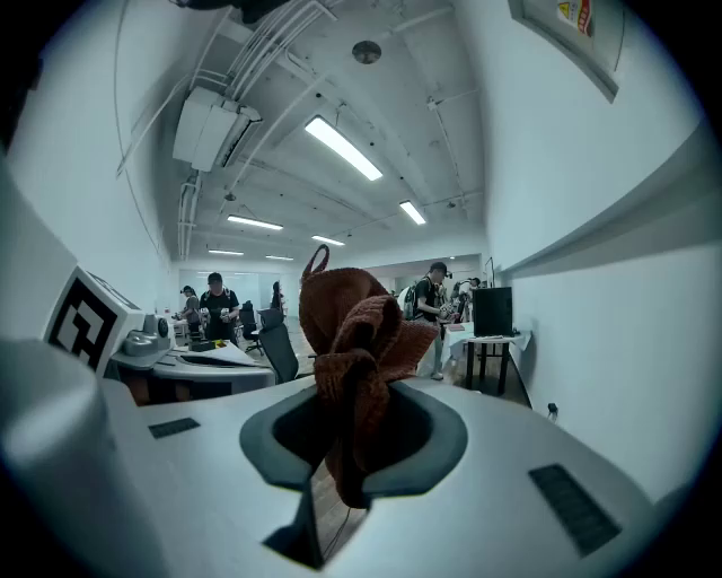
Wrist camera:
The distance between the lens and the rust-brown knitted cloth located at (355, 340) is 86 millimeters.
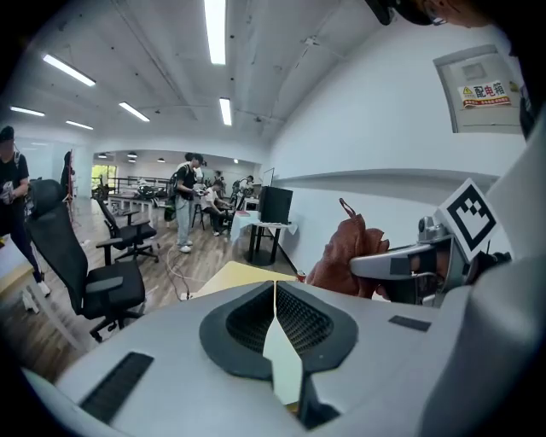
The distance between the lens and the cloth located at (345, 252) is 154 millimeters.
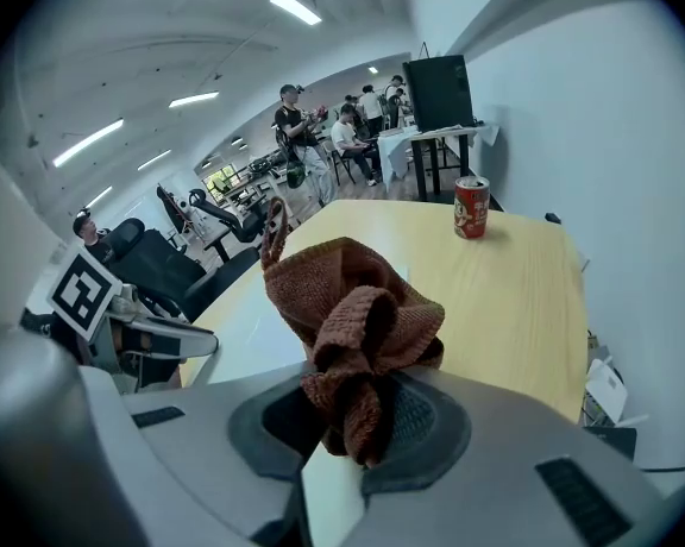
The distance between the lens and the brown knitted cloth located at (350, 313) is 82 millimeters.
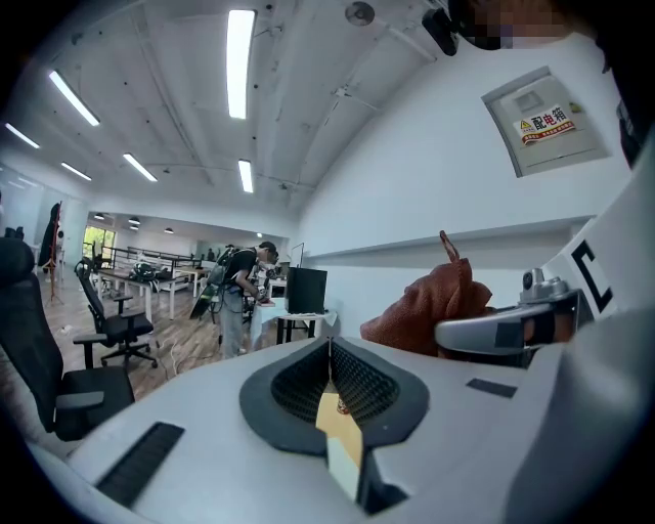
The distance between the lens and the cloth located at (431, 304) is 120 millimeters.
